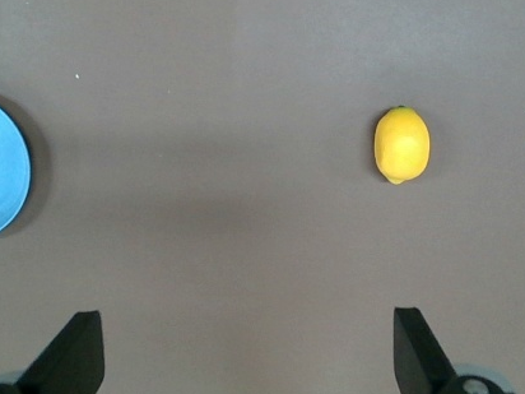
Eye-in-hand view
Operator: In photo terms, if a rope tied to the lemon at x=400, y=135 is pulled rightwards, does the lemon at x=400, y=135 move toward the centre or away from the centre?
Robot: away from the centre
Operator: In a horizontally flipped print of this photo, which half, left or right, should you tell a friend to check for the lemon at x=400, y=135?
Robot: left
